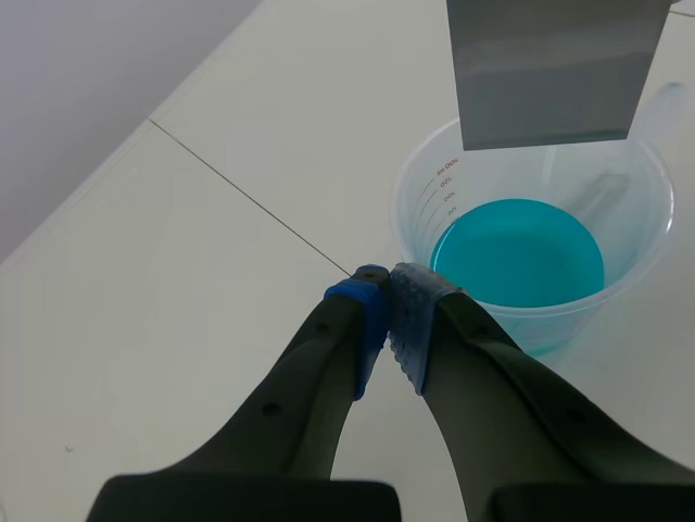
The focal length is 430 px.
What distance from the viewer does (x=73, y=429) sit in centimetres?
28.9

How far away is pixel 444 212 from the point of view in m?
0.222

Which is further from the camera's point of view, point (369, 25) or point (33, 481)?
point (369, 25)

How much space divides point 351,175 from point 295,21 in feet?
0.648

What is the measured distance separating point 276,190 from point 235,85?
0.449ft

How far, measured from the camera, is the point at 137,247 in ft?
1.122

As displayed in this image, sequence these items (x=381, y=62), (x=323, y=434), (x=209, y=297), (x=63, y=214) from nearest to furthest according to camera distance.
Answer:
(x=323, y=434) → (x=209, y=297) → (x=381, y=62) → (x=63, y=214)

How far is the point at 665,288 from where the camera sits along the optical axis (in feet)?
0.680

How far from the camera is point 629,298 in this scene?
0.211 metres

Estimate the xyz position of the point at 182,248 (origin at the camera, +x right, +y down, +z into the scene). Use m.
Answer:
(-0.128, -0.016, 0.325)

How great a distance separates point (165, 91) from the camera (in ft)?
1.749

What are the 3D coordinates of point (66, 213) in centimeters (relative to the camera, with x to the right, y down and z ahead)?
(-26.3, -5.1, 39.1)

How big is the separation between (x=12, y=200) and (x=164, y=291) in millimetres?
308

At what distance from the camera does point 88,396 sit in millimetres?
296

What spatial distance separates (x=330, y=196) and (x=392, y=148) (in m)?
0.055

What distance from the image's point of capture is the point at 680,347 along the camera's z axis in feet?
0.642

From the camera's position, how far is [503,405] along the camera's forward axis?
0.070 metres

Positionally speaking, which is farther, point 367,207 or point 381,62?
point 381,62

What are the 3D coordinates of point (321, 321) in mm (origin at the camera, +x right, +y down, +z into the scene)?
(-6, 11, 90)

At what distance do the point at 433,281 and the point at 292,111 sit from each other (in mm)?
284

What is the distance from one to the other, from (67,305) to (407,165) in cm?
30.3

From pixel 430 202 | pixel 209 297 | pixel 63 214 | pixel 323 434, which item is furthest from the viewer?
pixel 63 214
